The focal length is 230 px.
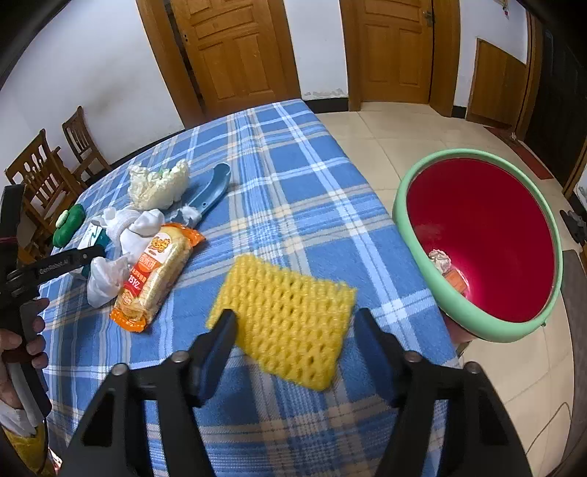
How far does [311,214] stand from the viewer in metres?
0.174

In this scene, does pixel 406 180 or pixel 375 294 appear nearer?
pixel 375 294

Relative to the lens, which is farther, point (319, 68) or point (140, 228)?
point (319, 68)

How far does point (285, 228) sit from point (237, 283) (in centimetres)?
5.8

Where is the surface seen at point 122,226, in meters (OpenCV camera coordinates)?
(-0.153, -0.025, 0.157)

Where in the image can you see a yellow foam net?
[284, 319]

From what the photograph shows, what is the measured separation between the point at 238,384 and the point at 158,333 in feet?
0.245

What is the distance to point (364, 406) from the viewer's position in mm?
96

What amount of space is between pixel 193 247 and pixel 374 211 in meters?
0.151

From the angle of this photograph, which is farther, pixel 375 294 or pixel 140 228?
pixel 140 228

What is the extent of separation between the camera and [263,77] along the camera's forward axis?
141.9cm

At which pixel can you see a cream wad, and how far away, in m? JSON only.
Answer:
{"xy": [158, 184], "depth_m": 0.185}

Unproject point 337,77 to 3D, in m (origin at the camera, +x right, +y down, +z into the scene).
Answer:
(0.316, -1.302, 1.256)

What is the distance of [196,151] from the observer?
284 millimetres

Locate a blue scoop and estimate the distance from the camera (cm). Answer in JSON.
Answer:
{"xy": [209, 191], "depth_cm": 20.0}

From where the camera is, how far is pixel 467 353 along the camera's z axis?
1.678 feet

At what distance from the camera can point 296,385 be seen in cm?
10.9

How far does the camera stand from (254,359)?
119 mm

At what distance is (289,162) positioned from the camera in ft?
0.723

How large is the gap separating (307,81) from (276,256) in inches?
67.00

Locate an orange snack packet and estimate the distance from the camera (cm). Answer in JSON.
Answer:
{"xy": [158, 275], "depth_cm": 14.5}
